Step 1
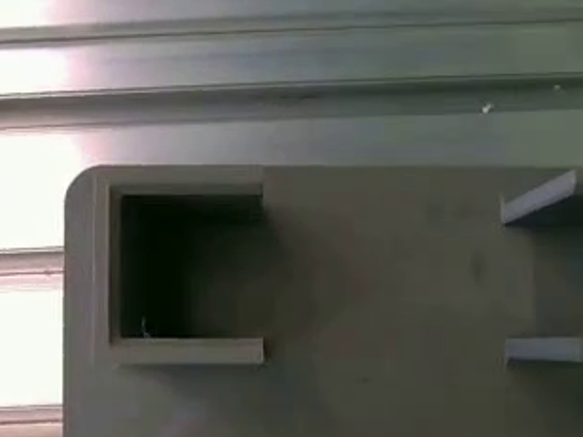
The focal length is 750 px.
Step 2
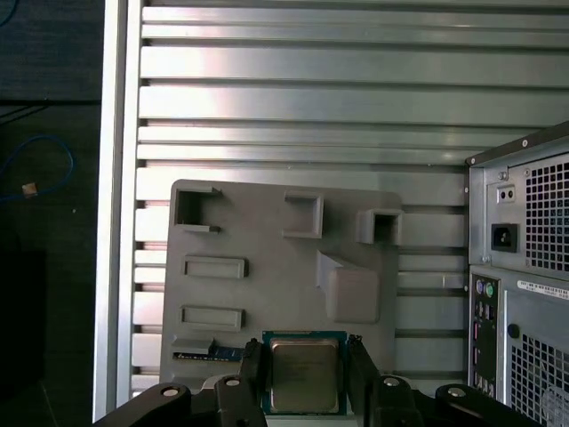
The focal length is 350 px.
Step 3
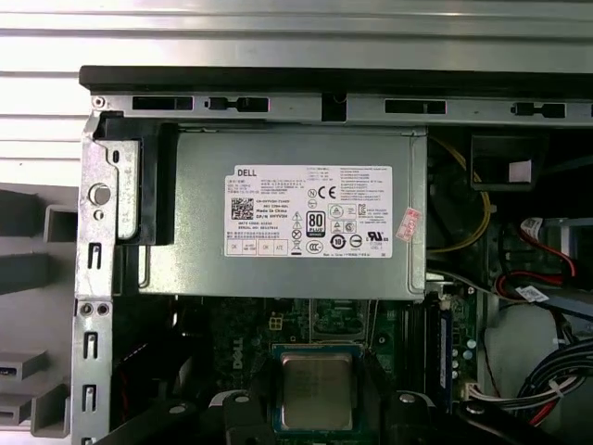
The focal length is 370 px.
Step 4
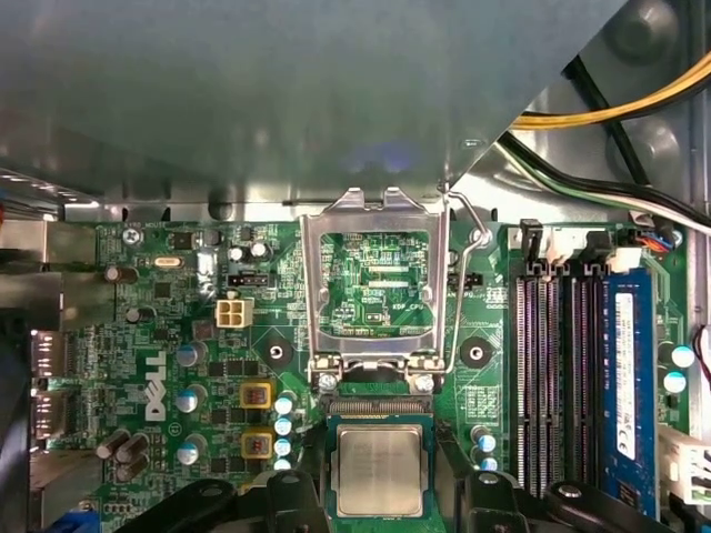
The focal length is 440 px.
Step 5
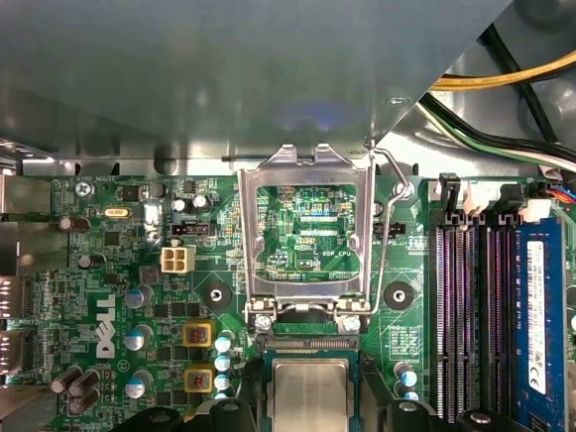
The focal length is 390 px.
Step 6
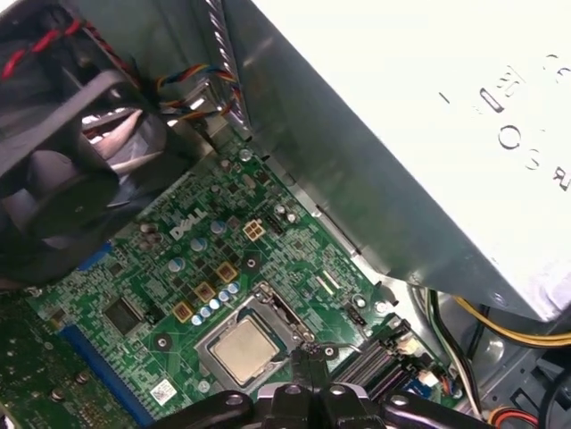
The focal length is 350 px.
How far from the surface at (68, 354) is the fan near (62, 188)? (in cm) 13.4 centimetres
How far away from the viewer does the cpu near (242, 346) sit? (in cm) 21.9 centimetres
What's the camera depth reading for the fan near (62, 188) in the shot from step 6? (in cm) 11.7 centimetres
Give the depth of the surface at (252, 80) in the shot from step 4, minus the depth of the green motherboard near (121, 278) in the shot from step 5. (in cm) -9.4 centimetres
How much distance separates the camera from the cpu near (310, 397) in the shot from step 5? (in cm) 15.1 centimetres
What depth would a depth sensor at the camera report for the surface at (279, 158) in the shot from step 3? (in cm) 17.2 centimetres
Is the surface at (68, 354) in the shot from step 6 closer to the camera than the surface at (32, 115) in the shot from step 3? yes
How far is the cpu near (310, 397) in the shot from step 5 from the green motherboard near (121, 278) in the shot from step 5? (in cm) 9.1 centimetres
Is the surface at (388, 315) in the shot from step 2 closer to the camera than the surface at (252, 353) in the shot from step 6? no
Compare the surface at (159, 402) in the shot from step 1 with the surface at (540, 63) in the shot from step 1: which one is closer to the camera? the surface at (159, 402) in the shot from step 1
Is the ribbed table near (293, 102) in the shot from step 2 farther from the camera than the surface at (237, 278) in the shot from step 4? yes
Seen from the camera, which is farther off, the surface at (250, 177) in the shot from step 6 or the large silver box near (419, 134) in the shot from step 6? the surface at (250, 177) in the shot from step 6
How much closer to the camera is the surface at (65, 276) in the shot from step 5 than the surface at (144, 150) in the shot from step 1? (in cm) 2.9 centimetres
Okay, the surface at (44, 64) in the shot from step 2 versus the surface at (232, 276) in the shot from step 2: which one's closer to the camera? the surface at (232, 276) in the shot from step 2
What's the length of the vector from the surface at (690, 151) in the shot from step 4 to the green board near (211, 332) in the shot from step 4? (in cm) 20.3 centimetres
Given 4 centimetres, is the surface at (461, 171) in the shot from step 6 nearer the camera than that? no
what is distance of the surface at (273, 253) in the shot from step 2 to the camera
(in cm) 33.1 centimetres
